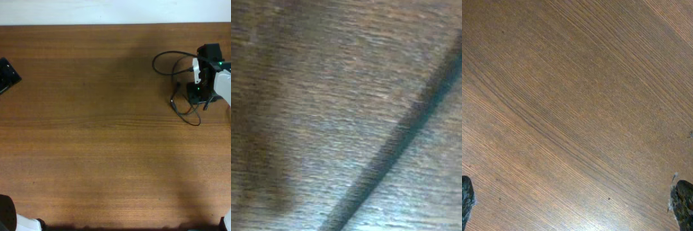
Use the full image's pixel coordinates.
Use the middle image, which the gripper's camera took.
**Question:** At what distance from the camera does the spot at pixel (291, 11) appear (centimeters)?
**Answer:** 10.0 cm

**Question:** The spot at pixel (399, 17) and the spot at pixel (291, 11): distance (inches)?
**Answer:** 1.2 in

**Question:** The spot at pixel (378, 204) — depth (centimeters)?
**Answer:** 11.6 cm

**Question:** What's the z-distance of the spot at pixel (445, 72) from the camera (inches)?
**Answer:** 4.5 in

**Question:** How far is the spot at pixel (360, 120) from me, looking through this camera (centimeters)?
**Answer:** 11.0 cm

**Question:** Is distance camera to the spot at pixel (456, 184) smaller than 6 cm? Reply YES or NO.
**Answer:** NO

